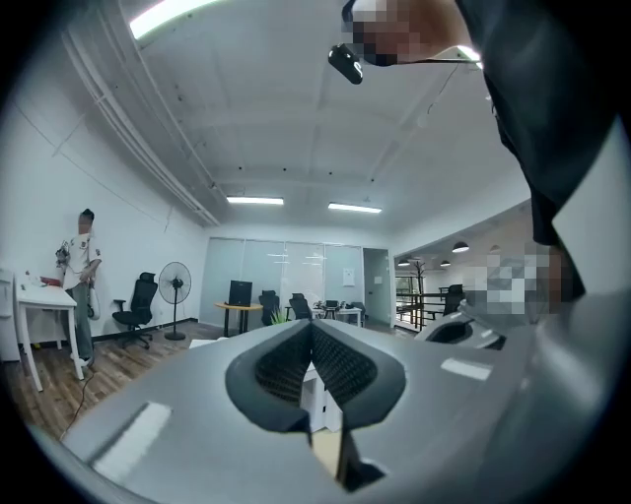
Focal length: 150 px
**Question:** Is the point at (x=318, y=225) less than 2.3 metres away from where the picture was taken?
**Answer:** no

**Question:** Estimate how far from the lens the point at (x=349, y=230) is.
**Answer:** roughly 4.44 metres

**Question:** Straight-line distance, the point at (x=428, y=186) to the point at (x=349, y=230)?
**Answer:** roughly 2.63 metres

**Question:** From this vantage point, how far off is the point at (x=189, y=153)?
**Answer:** roughly 2.17 metres

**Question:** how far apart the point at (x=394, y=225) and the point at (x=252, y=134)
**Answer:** roughly 4.75 metres

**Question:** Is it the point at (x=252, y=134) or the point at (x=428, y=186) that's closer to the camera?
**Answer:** the point at (x=252, y=134)

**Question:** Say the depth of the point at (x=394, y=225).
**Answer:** roughly 4.62 metres

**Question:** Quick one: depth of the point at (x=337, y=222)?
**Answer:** roughly 4.45 metres

